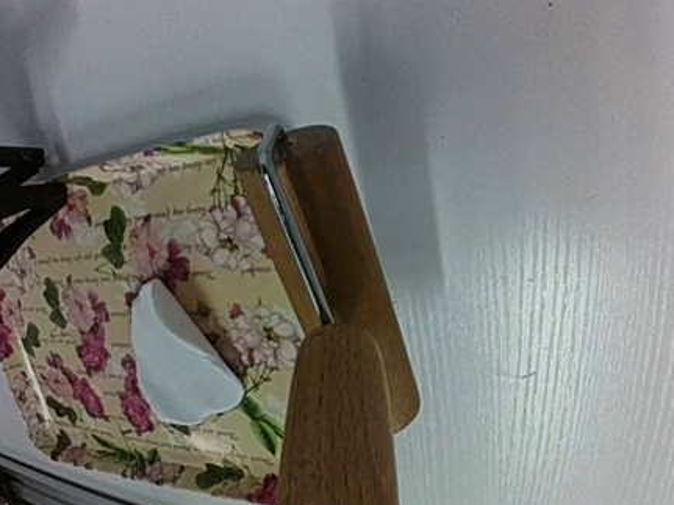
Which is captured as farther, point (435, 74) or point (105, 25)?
point (105, 25)

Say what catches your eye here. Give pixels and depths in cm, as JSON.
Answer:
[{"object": "wooden roller", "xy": [333, 488], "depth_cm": 9.1}]

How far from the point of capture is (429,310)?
246 millimetres

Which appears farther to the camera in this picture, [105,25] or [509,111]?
[105,25]

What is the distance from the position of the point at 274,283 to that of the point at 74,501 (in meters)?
0.321

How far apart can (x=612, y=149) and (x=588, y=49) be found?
4.1cm

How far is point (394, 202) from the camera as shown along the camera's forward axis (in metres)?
0.238

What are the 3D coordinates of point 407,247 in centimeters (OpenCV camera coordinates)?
(3.2, -0.2, 24.2)

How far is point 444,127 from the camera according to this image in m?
0.221

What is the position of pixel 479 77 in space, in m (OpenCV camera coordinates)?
(0.058, -0.073, 0.210)

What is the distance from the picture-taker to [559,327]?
224 mm

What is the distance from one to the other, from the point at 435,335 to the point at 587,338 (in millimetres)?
71

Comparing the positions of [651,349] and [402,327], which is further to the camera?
[402,327]

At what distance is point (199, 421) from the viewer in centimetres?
30.7

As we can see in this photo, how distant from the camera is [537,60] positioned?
199 mm

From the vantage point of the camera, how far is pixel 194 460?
0.331m

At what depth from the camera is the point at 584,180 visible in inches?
8.07
